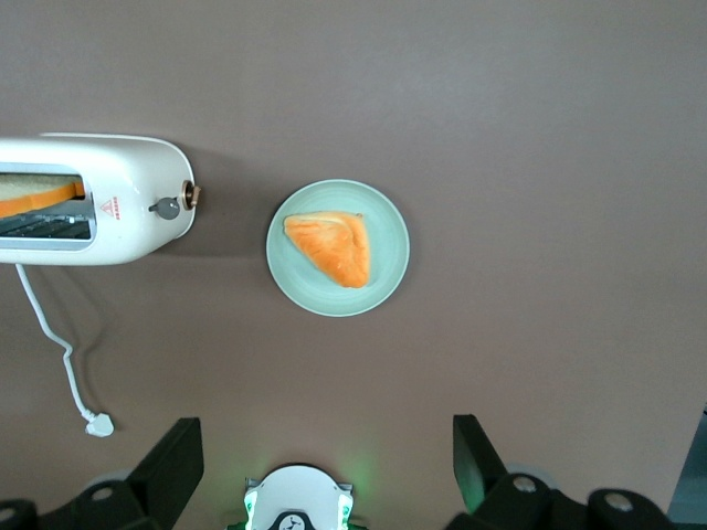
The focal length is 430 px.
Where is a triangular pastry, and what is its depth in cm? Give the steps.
Location: (333, 246)
Edge pixels: (301, 250), (369, 250)
Size in pixels = 369 - 301 = 68 px
Physical size ≈ 9.4 cm
Depth = focal length × physical size / size in pixels = 430 × 9.4 / 68 = 59.4 cm
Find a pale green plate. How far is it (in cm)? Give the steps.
Location: (389, 277)
Edge pixels: (266, 247), (409, 247)
Size in pixels = 409 - 266 = 143 px
Physical size ≈ 19.9 cm
Depth = focal length × physical size / size in pixels = 430 × 19.9 / 143 = 59.8 cm
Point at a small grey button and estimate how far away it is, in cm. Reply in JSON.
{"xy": [167, 205], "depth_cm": 45.1}
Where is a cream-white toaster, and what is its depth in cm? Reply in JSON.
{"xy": [123, 226], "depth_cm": 43.7}
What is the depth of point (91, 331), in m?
0.648
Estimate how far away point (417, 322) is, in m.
0.654
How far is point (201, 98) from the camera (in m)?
0.551
